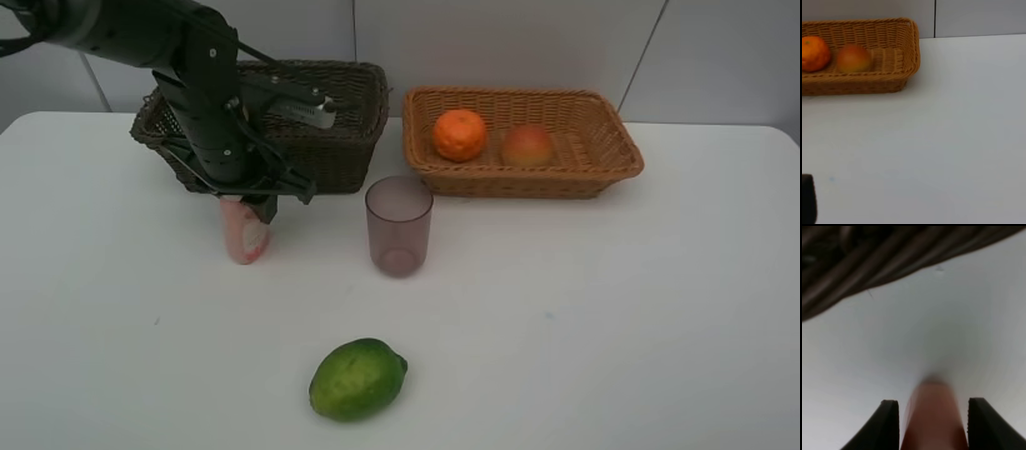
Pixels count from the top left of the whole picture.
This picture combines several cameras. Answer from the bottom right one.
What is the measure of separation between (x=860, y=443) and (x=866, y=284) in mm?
91

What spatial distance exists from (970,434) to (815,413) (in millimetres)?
96

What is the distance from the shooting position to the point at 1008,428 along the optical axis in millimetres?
92

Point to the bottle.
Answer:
[932,418]

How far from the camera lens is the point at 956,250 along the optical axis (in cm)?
14.6

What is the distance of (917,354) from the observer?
0.513 ft

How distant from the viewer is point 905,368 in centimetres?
15.8

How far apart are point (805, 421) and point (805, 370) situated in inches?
1.23

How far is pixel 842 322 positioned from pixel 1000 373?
0.300 feet

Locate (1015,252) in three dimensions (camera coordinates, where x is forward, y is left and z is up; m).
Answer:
(0.143, -0.051, 0.043)

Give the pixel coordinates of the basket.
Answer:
(867, 259)

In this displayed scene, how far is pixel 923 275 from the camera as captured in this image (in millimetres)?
150

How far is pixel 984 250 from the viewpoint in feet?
0.473

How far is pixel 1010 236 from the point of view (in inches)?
5.55

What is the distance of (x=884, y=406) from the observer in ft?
0.367

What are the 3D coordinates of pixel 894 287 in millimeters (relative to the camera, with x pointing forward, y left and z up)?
(153, 10, 27)
